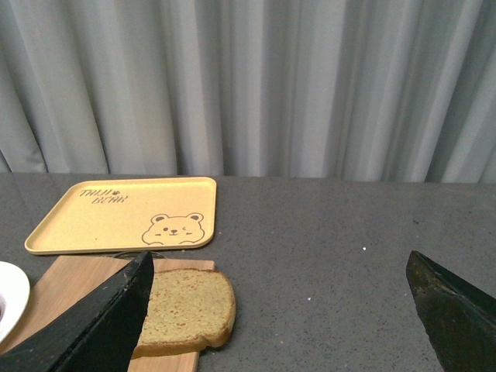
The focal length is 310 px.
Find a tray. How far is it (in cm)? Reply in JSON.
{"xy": [157, 213], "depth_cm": 58.1}
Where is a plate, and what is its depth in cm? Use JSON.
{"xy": [14, 283], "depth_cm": 40.4}
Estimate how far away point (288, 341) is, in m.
0.355
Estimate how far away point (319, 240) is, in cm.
51.3
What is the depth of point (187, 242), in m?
0.506
